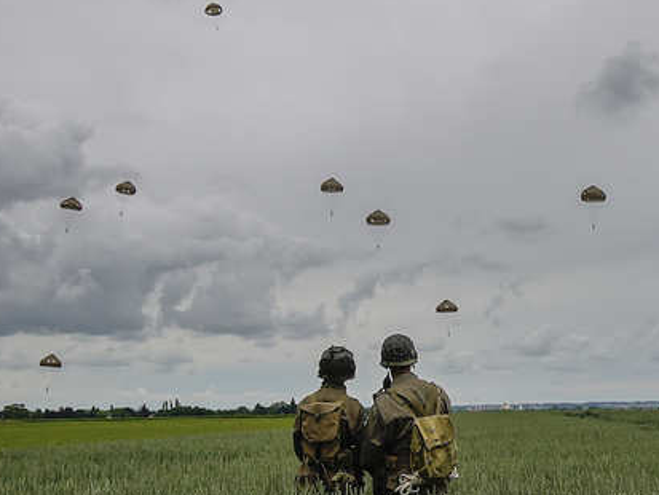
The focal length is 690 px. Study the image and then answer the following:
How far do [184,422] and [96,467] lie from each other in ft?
161

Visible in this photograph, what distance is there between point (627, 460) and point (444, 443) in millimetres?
9932

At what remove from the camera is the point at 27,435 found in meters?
38.4

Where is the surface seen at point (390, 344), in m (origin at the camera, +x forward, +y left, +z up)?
(7.06, -0.63, -0.97)

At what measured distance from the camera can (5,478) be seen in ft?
49.0

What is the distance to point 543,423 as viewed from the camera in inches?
1642

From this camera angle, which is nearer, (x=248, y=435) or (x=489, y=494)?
(x=489, y=494)

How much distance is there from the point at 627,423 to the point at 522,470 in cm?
3328

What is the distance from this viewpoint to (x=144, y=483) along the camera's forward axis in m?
12.5

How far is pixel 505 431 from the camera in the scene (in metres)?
32.4

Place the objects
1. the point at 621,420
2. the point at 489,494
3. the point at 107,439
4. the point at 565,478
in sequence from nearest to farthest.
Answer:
1. the point at 489,494
2. the point at 565,478
3. the point at 107,439
4. the point at 621,420

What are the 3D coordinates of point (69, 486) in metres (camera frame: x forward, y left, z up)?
(11.72, 4.03, -3.71)

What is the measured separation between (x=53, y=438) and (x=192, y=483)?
1054 inches

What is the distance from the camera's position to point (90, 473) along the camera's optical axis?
15.8 metres

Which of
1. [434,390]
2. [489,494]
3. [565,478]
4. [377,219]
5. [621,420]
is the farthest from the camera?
[621,420]

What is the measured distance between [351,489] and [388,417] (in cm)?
132

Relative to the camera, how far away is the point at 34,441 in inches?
1281

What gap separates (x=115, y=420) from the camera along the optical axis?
6825 cm

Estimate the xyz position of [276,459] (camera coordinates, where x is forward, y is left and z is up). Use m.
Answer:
(17.84, 1.22, -5.18)

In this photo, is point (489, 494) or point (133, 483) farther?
point (133, 483)

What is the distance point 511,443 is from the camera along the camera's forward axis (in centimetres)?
2318

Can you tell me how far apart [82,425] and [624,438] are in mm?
42173

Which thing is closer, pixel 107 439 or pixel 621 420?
pixel 107 439
